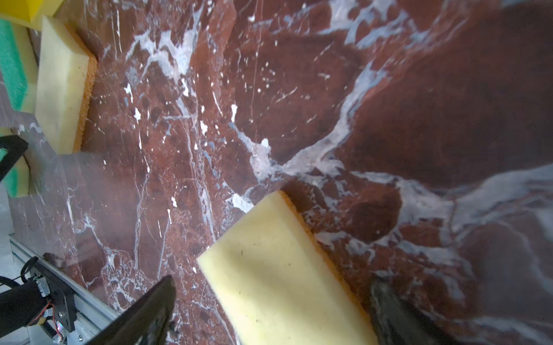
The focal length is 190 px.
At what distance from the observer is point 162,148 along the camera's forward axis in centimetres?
16.3

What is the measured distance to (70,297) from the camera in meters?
0.314

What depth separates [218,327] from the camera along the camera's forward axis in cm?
15.5

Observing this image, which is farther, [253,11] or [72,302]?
[72,302]

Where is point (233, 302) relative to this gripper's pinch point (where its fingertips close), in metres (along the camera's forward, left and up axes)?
(0.018, 0.020, -0.019)

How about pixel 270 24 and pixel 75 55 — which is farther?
pixel 75 55

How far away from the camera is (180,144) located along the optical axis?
0.152 metres

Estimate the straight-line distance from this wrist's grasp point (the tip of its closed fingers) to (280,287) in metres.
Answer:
0.008

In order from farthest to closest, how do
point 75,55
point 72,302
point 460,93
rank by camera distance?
point 72,302 > point 75,55 > point 460,93

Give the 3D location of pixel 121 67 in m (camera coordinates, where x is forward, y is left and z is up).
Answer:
(0.178, 0.135, 0.091)

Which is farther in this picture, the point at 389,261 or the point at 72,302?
the point at 72,302

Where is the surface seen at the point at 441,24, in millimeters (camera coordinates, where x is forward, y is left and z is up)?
(74, -65, 53)

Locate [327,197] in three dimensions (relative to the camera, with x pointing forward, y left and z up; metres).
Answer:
(0.102, -0.030, -0.012)

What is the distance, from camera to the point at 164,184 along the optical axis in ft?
0.548

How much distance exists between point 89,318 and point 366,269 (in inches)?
16.24

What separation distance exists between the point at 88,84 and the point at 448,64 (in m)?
0.290

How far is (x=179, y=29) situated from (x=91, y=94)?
149 mm

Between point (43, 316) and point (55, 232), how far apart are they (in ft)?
0.530

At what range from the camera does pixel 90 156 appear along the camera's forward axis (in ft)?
0.752

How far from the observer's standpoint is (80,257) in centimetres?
28.5

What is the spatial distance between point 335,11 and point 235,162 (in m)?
0.091

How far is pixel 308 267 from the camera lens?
0.092m

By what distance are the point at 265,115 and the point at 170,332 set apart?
213 millimetres

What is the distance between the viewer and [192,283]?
16.4 cm

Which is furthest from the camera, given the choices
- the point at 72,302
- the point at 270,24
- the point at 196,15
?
the point at 72,302

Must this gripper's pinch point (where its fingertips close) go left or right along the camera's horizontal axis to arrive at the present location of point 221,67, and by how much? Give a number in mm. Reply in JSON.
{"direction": "left", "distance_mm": 29}

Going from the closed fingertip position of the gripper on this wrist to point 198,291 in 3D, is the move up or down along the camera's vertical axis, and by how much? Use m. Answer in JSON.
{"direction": "down", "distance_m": 0.041}
